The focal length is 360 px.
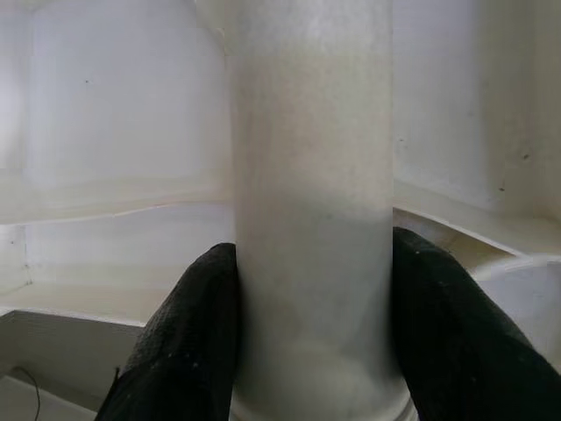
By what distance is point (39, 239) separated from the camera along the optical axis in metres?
0.219

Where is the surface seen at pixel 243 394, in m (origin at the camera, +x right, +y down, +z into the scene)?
(-0.010, 0.043, 0.083)

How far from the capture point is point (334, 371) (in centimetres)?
7.5

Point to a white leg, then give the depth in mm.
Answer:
(311, 219), 72 mm

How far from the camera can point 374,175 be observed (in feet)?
0.245

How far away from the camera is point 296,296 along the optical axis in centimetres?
7.5

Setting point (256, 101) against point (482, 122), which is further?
point (482, 122)

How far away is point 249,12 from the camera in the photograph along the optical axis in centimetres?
7.2

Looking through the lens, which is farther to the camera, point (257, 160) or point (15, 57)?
point (15, 57)

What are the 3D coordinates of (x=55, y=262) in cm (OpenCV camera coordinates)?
(-14.1, 3.2, 21.8)

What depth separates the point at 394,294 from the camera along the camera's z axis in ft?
0.269

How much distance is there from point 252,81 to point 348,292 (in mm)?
48

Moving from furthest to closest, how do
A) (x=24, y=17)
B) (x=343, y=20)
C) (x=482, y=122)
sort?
1. (x=24, y=17)
2. (x=482, y=122)
3. (x=343, y=20)

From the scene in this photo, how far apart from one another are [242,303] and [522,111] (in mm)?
105

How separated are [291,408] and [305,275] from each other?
0.097 ft

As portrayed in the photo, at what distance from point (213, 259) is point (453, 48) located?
104 mm

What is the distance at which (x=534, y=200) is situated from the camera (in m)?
0.112

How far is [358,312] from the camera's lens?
7.5 centimetres
